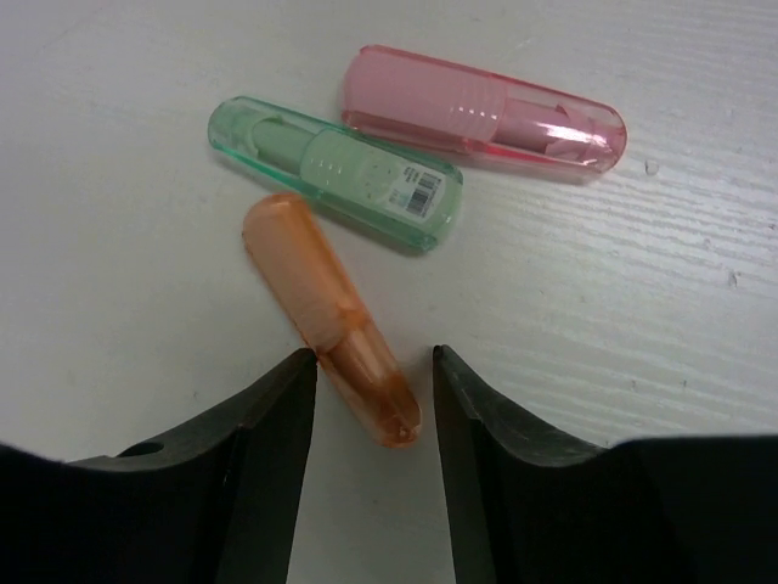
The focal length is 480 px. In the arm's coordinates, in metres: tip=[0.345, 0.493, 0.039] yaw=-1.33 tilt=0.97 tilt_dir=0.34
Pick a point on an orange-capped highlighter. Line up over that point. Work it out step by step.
Orange-capped highlighter: pixel (304, 273)
Where the gripper would land: (374, 357)
Error right in the image ≈ -0.020 m
Error up in the image ≈ 0.026 m
Image right, in the arm's axes = (cos(yaw), sin(yaw)) = (cos(-1.33), sin(-1.33)) = (0.238, -0.971)
Image up, in the arm's axes = (-sin(yaw), cos(yaw)) = (0.971, 0.238)
Move = error right * image right + error up * image up = -0.020 * (0.238, -0.971) + 0.026 * (0.971, 0.238) = (0.020, 0.026) m
Target = tip + move = (0.345, 0.493) + (0.020, 0.026) = (0.365, 0.519) m
Length of the move = sqrt(0.020^2 + 0.026^2) = 0.033 m
Lined up before the move (within 0.02 m)? 0.033 >= 0.02, so no
